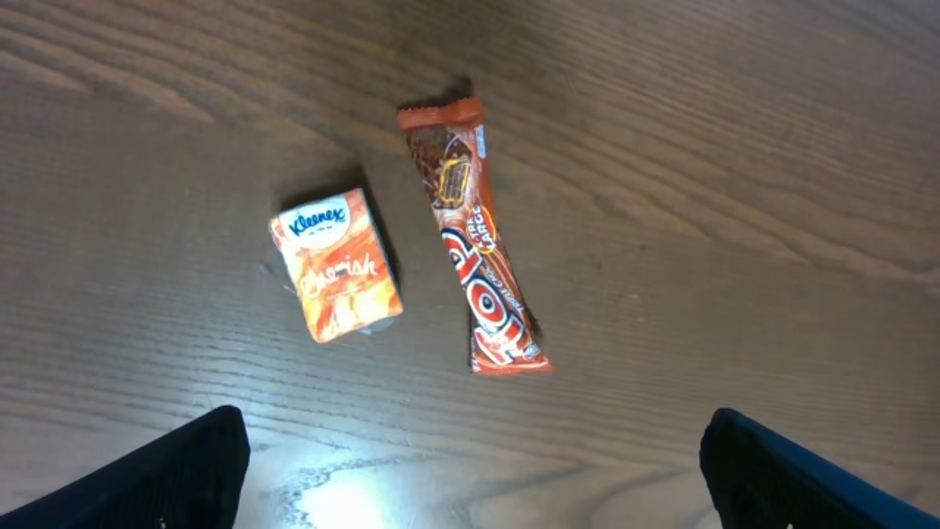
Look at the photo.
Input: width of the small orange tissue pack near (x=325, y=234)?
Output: 0.051 m
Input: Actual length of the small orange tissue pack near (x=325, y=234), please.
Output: 0.072 m
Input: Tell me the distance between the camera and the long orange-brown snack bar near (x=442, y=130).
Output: 0.278 m
